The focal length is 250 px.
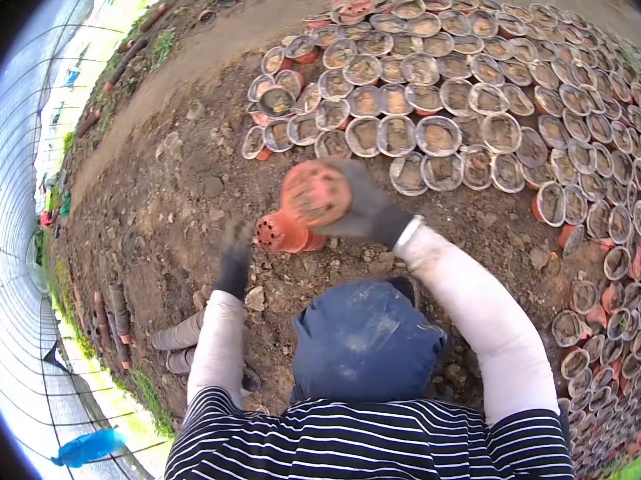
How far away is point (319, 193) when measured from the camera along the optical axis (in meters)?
0.263

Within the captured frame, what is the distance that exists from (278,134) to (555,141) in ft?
2.426

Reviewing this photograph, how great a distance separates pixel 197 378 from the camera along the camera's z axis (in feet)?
0.994

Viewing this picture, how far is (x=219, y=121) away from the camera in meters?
0.751

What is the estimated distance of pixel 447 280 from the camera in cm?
25.5

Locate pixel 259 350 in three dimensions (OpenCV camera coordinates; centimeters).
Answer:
(-22.6, 39.4, 80.5)

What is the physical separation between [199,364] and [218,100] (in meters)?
0.849

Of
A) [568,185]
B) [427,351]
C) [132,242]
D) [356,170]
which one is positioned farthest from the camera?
[132,242]

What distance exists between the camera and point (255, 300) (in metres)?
0.728

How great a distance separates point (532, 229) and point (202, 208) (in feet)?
3.340

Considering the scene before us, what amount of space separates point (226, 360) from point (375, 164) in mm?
543

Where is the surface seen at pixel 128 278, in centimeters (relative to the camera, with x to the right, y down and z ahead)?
(-123.0, 23.1, 120.6)

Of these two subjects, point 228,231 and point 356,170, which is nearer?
point 356,170

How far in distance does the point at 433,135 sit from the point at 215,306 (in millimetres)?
572

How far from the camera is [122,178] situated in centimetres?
112.9

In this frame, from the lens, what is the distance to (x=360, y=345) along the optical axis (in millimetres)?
195

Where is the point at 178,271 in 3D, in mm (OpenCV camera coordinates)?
(-595, 128, 903)

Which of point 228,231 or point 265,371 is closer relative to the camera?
point 228,231

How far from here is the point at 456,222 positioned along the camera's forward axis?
521 millimetres

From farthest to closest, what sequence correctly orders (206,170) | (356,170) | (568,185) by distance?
(206,170)
(568,185)
(356,170)

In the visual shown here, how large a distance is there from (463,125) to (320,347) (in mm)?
561

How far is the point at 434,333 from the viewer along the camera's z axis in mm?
223
